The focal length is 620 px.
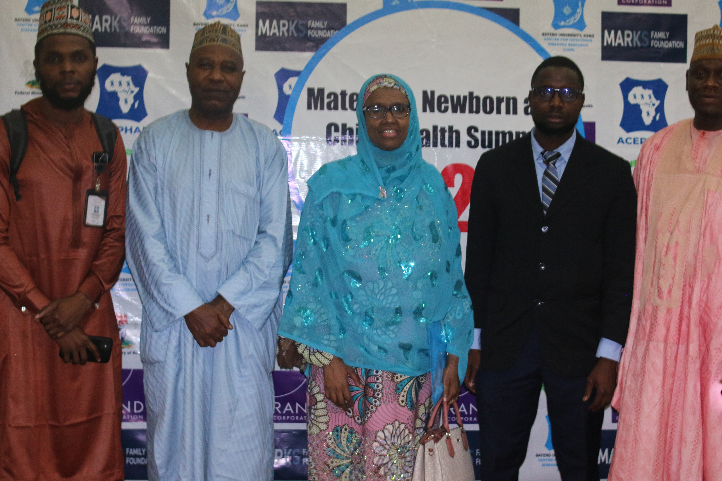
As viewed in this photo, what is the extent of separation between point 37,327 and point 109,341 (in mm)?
281

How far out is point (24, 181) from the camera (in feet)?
7.90

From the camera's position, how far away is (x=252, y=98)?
3.26m

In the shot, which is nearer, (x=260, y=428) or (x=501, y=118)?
(x=260, y=428)

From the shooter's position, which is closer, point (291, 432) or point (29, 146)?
point (29, 146)

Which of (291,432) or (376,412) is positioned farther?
(291,432)

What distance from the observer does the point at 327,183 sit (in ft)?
7.55

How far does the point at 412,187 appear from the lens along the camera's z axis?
2289mm

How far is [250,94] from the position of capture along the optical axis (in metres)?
3.25

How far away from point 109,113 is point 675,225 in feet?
9.05

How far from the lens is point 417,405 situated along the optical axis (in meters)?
2.26

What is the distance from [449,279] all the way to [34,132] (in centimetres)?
173

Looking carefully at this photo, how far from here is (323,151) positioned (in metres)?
3.28

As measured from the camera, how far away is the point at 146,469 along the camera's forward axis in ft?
10.5

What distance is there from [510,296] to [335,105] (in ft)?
4.84

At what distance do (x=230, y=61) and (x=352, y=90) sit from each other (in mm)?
902

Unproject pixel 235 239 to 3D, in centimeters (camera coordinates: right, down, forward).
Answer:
(-49, 0, 244)

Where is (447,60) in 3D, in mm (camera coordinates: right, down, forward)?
(459, -958, 3260)

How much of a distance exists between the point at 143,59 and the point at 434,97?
1.53 m

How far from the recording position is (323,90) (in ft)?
10.7

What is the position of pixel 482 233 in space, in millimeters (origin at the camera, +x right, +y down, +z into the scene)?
(481, -28, 2428)
